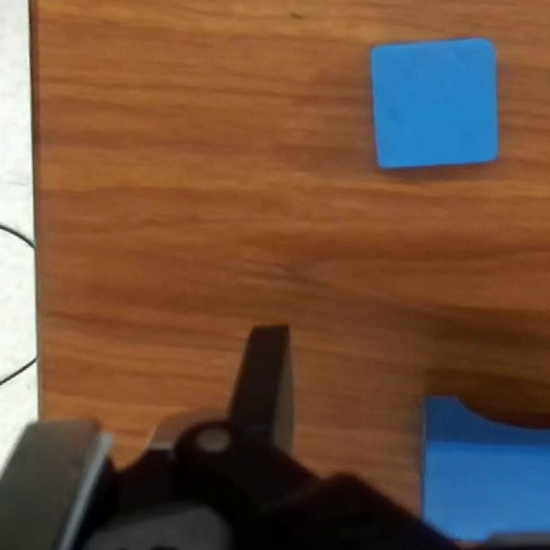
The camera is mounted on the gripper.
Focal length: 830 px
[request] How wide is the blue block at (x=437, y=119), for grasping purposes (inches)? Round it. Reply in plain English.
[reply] I'd say 1in.
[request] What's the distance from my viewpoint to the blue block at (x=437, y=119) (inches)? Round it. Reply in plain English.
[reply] It's roughly 8in from the lens.
